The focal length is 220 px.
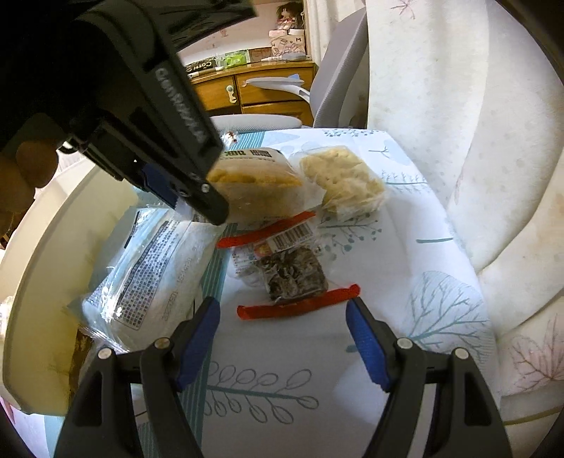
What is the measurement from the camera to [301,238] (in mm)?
159

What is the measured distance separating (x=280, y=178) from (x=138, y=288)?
0.126 meters

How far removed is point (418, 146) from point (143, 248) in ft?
1.209

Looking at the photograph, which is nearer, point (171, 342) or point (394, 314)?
point (171, 342)

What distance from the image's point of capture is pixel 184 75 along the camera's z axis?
46 millimetres

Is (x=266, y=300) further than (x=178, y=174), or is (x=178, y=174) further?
(x=266, y=300)

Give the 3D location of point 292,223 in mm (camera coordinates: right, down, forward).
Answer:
(7, -15, 166)

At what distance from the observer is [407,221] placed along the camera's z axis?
17.9 centimetres

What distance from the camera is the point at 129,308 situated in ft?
0.373

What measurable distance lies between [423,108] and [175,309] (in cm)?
36.2

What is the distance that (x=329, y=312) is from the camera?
0.137m

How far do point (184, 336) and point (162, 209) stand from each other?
0.463ft

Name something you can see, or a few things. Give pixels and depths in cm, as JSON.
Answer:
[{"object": "wooden cabinet", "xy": [253, 91], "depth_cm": 77.0}]

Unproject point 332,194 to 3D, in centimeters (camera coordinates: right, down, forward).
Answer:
(4.0, -3.8, 16.7)

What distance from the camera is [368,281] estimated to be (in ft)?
0.485

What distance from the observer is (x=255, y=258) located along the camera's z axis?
0.161 meters

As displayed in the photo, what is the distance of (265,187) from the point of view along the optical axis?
14.1 cm

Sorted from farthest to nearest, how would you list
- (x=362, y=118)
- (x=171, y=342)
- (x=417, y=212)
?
(x=362, y=118), (x=417, y=212), (x=171, y=342)
